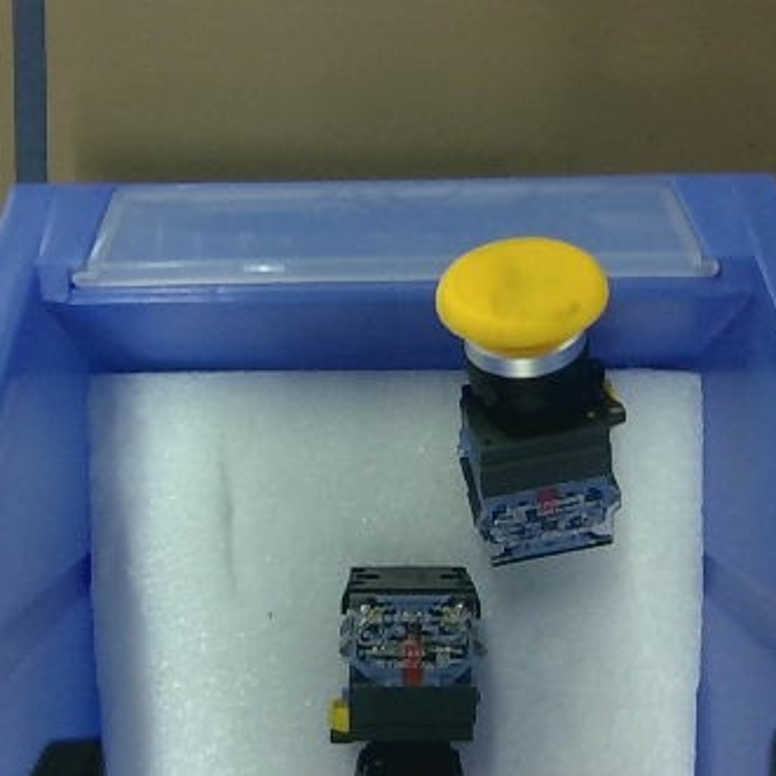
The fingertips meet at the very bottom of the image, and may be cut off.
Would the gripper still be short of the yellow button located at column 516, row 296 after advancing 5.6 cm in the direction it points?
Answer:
Yes
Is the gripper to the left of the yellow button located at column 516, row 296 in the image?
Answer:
Yes
